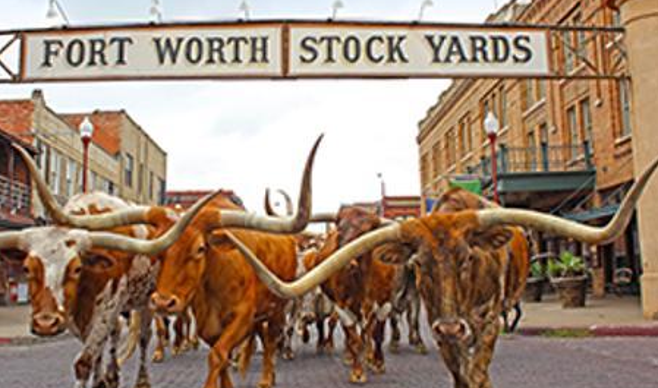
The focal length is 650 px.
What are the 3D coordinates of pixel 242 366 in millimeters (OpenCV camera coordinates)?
(-985, 1966, 7309)

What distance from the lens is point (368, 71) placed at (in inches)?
533

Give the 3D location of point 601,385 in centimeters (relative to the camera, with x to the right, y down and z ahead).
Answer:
(294, 208, 723)

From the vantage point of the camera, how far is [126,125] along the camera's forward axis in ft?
137

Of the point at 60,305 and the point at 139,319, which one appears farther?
the point at 139,319

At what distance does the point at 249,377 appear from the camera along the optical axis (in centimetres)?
815

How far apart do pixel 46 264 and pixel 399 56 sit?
1014cm

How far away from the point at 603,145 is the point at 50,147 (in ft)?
78.5

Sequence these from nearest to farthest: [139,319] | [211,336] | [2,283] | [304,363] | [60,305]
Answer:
[60,305], [211,336], [139,319], [304,363], [2,283]

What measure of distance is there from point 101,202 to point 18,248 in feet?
4.48

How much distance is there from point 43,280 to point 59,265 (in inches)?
6.4

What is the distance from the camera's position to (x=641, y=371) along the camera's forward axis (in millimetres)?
8174

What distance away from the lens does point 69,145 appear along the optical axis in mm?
32625

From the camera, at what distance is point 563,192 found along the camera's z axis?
24.2 m

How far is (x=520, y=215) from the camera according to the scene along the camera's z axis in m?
5.15

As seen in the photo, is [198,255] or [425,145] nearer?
[198,255]

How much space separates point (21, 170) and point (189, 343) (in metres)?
21.2

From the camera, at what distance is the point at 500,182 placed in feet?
74.1

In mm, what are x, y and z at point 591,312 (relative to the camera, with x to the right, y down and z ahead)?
(6402, 2908, 16321)

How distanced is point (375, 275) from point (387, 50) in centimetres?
702

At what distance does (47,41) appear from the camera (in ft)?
43.7

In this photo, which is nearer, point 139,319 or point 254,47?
point 139,319

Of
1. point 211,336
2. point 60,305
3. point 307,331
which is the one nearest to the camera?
point 60,305
